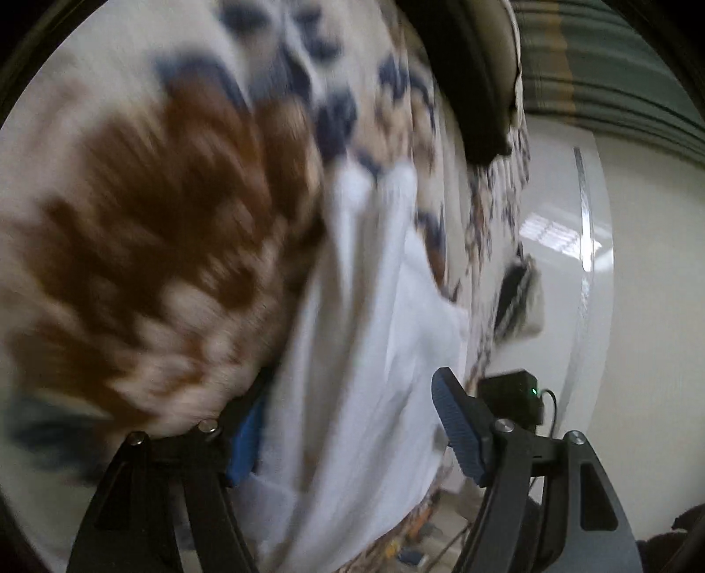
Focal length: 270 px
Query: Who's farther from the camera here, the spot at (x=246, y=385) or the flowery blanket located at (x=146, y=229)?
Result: The spot at (x=246, y=385) is deeper.
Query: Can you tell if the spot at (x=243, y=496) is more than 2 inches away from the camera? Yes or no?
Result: Yes
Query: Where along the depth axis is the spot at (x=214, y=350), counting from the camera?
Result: Its depth is about 3.0 inches.
